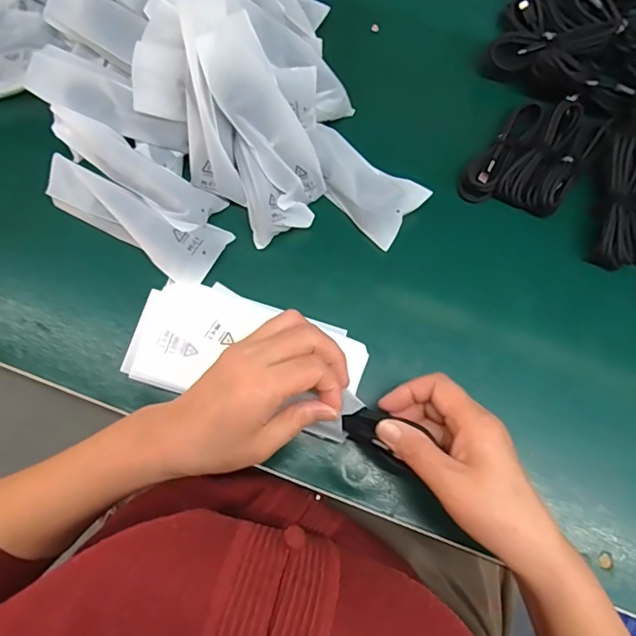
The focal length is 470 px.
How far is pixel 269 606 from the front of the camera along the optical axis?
213 mm

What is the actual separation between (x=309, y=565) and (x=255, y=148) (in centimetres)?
31.0

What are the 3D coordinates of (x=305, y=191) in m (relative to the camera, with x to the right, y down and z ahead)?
(-0.011, -0.111, 0.415)

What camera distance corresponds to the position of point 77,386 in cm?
38.9

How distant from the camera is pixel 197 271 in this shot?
39.7cm

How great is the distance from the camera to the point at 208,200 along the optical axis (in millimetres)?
413

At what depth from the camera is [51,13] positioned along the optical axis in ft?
1.418

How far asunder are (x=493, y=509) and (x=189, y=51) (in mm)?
368

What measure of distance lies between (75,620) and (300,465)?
0.199 meters

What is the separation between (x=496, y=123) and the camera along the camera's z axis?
45.4cm

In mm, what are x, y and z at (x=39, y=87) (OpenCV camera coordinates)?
(-246, -203, 416)

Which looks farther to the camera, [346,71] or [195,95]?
[346,71]

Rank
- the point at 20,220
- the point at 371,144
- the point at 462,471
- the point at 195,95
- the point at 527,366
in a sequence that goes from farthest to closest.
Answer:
the point at 20,220 > the point at 371,144 > the point at 527,366 > the point at 195,95 > the point at 462,471

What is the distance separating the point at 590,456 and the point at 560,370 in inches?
2.81

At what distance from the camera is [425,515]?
14.25 inches

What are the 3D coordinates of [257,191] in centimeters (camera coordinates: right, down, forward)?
(-5.2, -10.8, 40.2)

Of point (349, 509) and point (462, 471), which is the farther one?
point (349, 509)

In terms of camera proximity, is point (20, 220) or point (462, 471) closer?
point (462, 471)

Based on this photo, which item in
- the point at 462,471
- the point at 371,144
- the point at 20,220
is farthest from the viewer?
the point at 20,220

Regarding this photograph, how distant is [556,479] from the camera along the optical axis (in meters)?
0.378

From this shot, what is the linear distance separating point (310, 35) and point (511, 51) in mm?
186

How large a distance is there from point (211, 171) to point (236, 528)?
0.940 ft

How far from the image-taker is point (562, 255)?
16.70 inches
